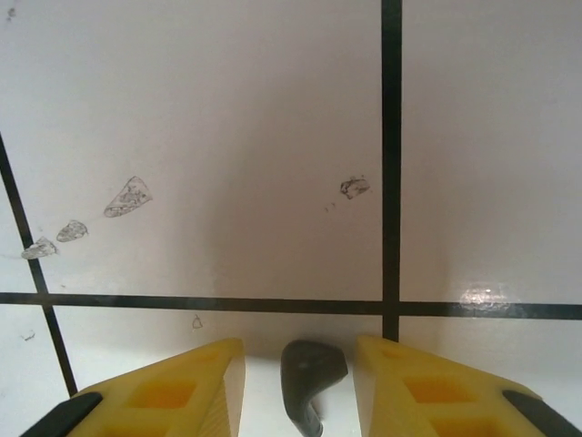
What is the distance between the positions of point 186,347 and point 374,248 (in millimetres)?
60

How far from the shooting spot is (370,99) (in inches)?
2.94

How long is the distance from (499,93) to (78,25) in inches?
3.62

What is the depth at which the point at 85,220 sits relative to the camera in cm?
9.6

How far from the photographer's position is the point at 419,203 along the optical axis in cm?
7.9

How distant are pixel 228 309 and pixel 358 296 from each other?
3.5 centimetres

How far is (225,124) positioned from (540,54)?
64 mm

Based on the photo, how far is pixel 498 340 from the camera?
8.5cm

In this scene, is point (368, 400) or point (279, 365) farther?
point (279, 365)

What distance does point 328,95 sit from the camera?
0.076 metres

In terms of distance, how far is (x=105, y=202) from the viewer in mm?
93

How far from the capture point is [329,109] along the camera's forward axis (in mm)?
77

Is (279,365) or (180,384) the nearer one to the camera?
(180,384)

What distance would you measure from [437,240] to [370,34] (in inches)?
1.82

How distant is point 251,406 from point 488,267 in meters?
0.075

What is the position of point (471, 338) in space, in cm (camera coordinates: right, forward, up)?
(4.4, 8.7, -2.8)

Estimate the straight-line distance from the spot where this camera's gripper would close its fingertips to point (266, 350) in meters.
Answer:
0.010

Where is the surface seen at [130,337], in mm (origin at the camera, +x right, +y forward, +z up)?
(-47, 105, -34)

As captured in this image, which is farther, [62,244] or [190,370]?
[62,244]

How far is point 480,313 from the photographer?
3.32 inches

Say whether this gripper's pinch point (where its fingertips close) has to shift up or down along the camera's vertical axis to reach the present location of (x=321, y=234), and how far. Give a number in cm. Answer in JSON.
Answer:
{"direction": "up", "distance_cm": 3.2}

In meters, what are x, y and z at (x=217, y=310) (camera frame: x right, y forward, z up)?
(-0.020, 0.097, -0.024)

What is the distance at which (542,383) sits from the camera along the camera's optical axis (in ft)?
0.285

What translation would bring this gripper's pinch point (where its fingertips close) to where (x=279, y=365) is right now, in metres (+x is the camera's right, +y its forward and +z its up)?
(-0.005, 0.006, -0.005)

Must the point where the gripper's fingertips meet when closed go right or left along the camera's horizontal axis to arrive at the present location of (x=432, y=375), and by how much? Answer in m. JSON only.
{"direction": "right", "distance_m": 0.026}
